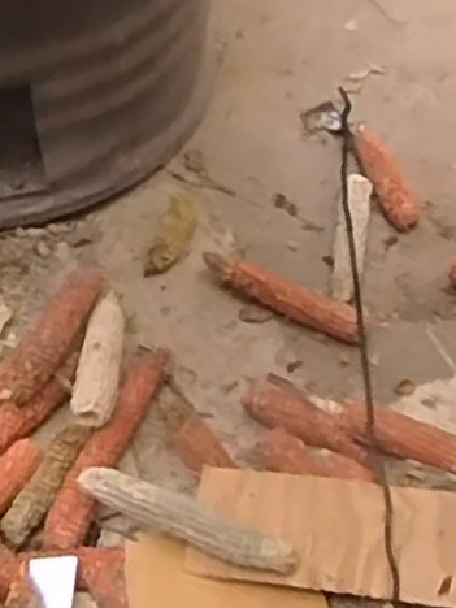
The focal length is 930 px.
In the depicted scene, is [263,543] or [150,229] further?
[150,229]

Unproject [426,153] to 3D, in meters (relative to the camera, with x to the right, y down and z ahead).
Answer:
(0.183, -0.138, 0.848)

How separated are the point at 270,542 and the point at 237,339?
7.56 inches

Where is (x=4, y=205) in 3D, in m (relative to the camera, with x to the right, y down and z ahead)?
(-0.181, -0.080, 0.762)

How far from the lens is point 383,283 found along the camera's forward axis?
78.2cm

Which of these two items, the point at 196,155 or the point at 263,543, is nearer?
the point at 263,543

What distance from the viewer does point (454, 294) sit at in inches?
30.56

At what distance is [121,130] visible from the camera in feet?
2.537

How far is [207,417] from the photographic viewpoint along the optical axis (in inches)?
27.36

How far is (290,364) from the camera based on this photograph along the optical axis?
2.374 feet

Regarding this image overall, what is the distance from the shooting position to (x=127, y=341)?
0.735 m

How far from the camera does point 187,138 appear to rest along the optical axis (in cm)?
86.4

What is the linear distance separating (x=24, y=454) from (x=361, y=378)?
0.838 feet

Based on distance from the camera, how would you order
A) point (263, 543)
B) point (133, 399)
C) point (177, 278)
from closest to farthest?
point (263, 543) < point (133, 399) < point (177, 278)

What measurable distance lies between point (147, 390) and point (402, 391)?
19.1 cm

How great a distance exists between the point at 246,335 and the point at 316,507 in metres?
0.165

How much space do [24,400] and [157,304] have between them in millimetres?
141

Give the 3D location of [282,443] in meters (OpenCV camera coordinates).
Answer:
(0.039, 0.099, 0.659)

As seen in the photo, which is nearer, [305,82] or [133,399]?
[133,399]

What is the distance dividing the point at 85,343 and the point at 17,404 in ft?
0.211

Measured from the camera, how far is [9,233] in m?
0.776

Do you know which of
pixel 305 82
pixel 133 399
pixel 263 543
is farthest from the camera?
pixel 305 82

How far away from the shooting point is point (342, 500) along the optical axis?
62.9 cm
